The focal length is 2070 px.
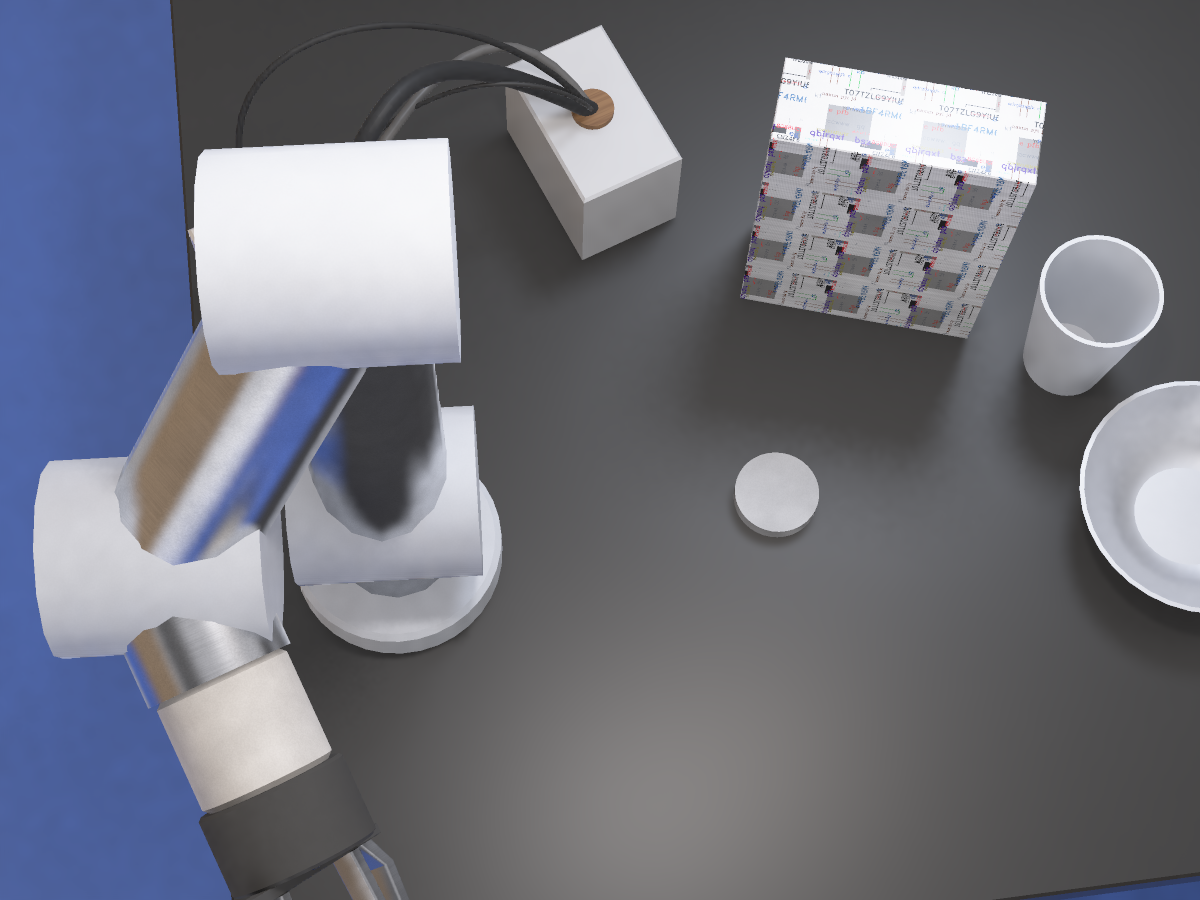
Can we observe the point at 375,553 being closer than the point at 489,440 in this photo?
Yes

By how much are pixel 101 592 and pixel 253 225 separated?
0.232 m

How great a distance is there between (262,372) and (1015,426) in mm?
631

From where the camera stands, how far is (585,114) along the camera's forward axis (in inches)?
54.32

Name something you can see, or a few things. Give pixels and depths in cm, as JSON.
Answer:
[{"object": "box", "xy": [889, 196], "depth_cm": 126.9}]

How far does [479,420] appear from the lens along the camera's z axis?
4.594 feet

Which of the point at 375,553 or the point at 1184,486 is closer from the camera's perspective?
the point at 375,553

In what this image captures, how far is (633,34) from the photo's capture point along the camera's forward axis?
1514 mm

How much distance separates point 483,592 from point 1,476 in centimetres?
104.9

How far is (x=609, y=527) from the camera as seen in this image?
137.4 cm

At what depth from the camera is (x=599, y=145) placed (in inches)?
54.32

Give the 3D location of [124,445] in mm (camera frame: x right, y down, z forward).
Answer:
(-511, -5, 2221)

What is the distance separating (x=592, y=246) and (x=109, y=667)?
0.935 m

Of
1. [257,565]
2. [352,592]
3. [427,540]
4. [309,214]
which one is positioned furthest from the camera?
[352,592]

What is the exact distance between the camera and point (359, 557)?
1.218 metres

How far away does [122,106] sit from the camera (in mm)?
2372

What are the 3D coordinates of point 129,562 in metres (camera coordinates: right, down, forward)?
(-0.235, 0.056, 1.030)

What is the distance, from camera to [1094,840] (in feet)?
4.281
